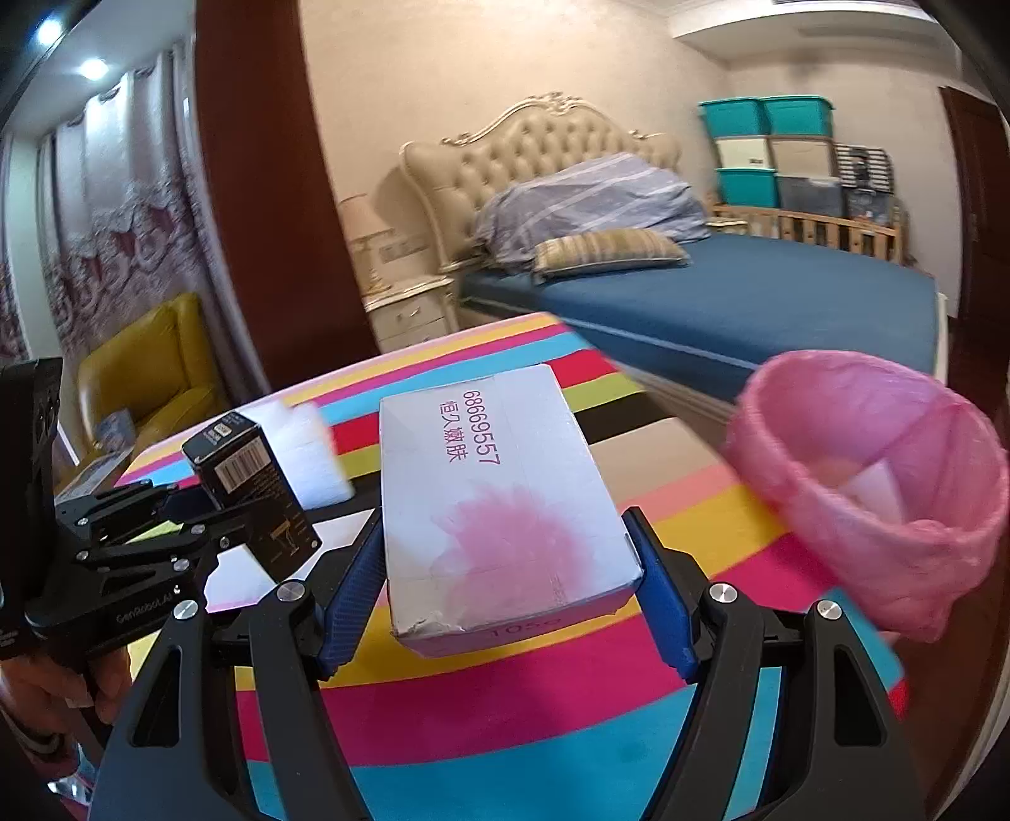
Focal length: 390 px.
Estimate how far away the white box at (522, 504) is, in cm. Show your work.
Physical size ≈ 6.4 cm
Edge pixels: (384, 533), (606, 487)
Size in pixels = √((606 − 384)² + (533 − 487)²) = 227 px
Depth = focal length × physical size / size in pixels = 390 × 6.4 / 227 = 11.0 cm
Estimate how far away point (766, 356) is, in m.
0.63
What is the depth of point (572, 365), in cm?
38.1
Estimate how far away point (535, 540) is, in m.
0.10
